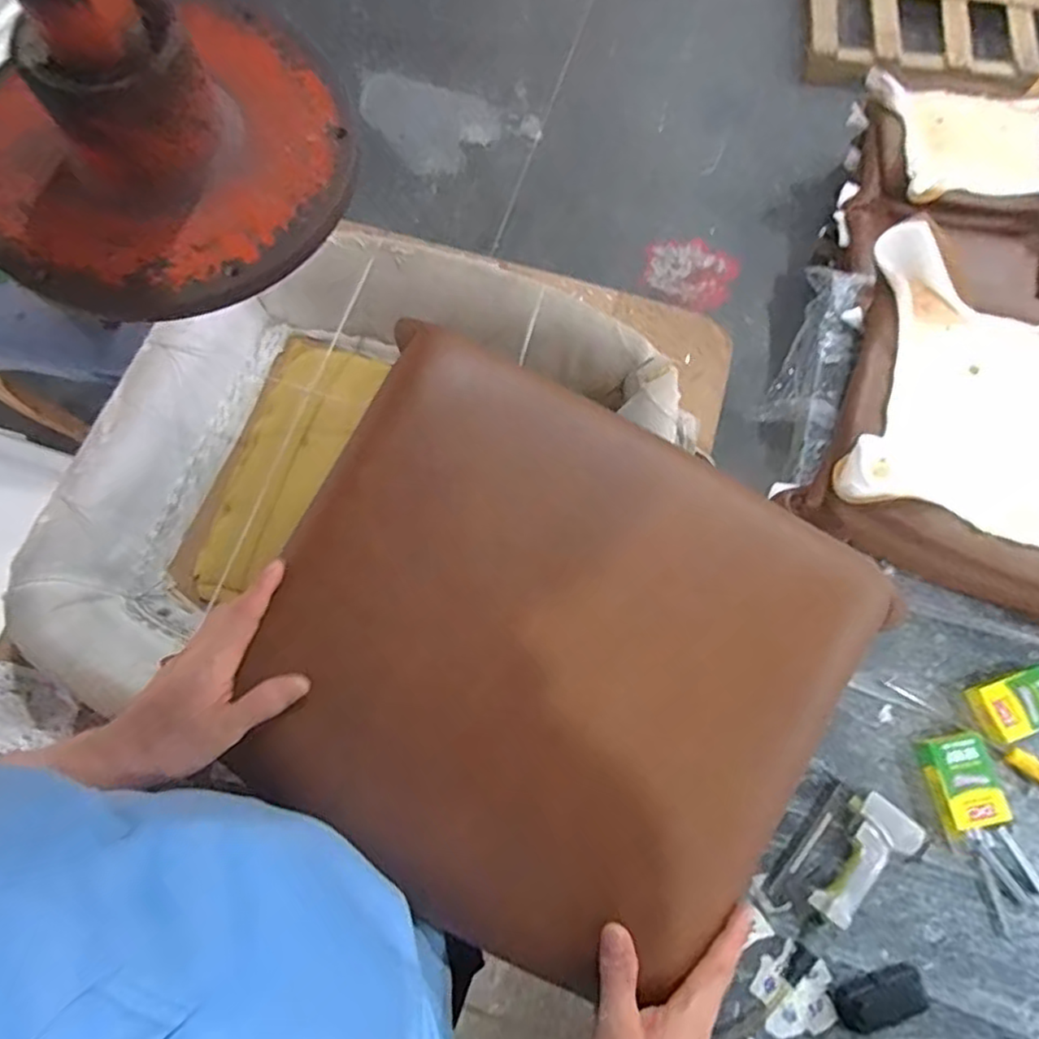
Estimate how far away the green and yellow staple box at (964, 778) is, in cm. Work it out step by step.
Edge pixels: (945, 734), (980, 830)
Actual size ≈ 13.7 cm
Size in the image = sqrt((980 - 945)^2 + (830 - 734)^2) = 102 px
Focal length ≈ 650 px
Distance from the camera = focal length * actual size / size in the image = 650 * 13.7 / 102 = 87.3 cm
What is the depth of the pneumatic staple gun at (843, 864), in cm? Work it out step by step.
Edge pixels: (884, 797), (802, 923)
Actual size ≈ 19.5 cm
Size in the image = sqrt((884 - 802)^2 + (923 - 797)^2) = 150 px
Distance from the camera = focal length * actual size / size in the image = 650 * 19.5 / 150 = 84.5 cm
